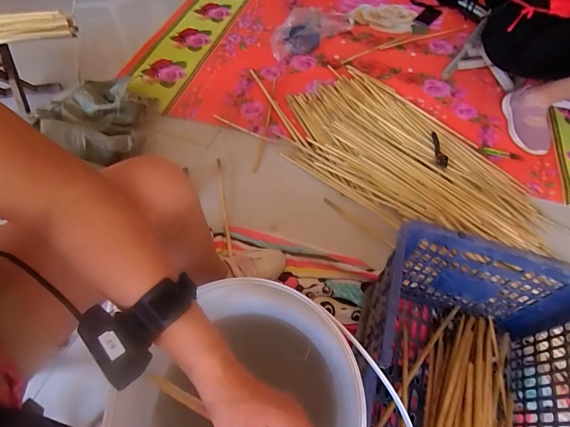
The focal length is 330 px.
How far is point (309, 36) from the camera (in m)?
1.294
